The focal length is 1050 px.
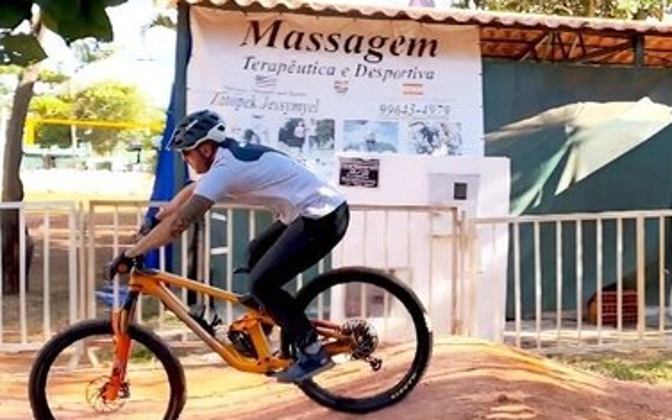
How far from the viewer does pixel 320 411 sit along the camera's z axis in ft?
18.3

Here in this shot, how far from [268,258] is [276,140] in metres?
4.74

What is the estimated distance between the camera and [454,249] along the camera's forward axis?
755 centimetres

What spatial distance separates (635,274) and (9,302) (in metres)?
6.97

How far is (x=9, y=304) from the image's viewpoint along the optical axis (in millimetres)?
12009

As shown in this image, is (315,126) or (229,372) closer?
(229,372)

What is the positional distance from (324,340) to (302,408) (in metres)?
0.55

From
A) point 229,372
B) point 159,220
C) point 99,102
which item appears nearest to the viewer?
point 159,220

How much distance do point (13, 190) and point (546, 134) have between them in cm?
629

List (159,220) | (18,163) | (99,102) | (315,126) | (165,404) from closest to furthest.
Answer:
(159,220), (165,404), (315,126), (18,163), (99,102)

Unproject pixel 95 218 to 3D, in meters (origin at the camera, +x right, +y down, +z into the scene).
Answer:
(-1.68, 0.06, 7.35)

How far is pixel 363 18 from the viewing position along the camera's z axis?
383 inches

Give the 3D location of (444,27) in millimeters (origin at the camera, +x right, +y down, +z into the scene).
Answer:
(1041, -1755, 10039)

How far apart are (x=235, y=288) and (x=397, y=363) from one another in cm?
314

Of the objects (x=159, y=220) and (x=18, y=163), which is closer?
(x=159, y=220)

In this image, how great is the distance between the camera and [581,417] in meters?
5.07

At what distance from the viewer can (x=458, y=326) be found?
25.2 ft

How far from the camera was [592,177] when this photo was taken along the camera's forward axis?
1025cm

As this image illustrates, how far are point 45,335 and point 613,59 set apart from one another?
6.77 meters

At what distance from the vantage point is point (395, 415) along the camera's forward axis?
5177 mm

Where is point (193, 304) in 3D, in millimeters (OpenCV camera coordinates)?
(-750, 500, 5553)

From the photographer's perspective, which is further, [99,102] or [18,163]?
[99,102]

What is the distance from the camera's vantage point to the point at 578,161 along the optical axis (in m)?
10.2
